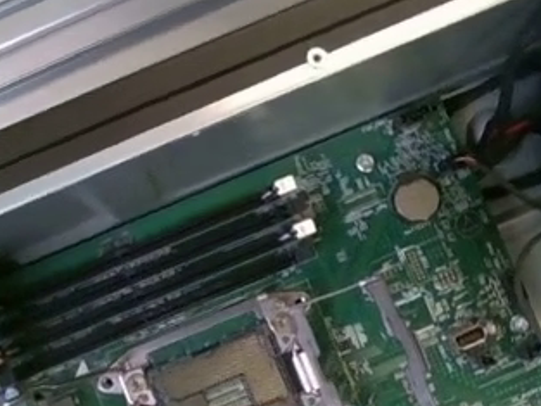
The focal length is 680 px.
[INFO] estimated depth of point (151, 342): 0.300 m.
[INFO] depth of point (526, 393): 0.312 m.
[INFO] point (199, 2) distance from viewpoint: 0.347 m.
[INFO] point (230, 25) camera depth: 0.345 m.
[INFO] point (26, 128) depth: 0.158 m.
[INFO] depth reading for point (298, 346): 0.298 m.
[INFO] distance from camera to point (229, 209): 0.309 m.
